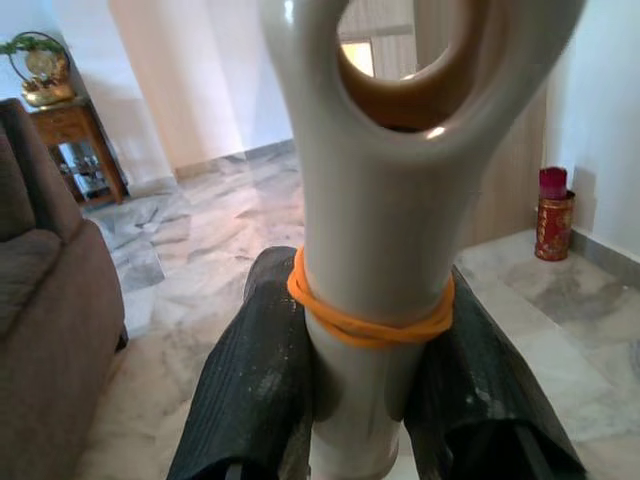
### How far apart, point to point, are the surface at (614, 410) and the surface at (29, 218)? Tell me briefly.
It comes to 136 centimetres.

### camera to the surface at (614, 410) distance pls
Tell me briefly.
About 85 centimetres from the camera.

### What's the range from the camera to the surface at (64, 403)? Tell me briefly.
Its depth is about 85 centimetres.

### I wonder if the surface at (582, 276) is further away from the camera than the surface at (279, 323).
yes

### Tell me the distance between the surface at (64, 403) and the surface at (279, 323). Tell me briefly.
Roughly 101 centimetres.

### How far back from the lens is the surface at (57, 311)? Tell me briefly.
I'd estimate 88 centimetres.

